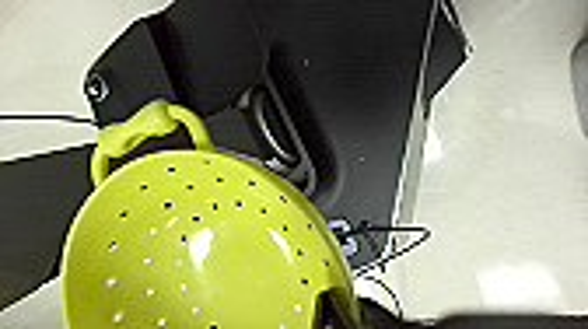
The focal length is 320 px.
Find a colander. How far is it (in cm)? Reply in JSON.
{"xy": [204, 250], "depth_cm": 16.4}
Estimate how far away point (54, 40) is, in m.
1.083
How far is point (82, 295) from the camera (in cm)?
14.6
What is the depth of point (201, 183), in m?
0.154
